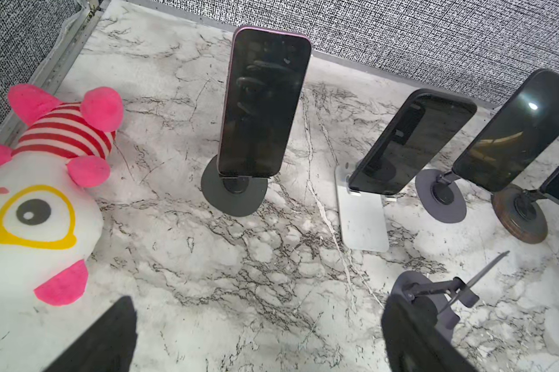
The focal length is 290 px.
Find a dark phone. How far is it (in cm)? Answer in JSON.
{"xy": [433, 114], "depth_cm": 28.7}
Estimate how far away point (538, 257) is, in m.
0.437
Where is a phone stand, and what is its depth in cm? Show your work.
Location: (235, 196)
Endpoints: (202, 176), (261, 203)
Size in the image = sqrt((261 - 202)^2 + (203 - 176)^2) = 65 px
Actual size: about 8.2 cm
Depth = focal length * actual size / size in the image = 290 * 8.2 / 65 = 36.6 cm
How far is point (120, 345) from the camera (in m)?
0.084
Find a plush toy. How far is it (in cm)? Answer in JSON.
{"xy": [12, 235], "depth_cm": 22.2}
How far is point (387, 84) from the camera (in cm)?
54.7
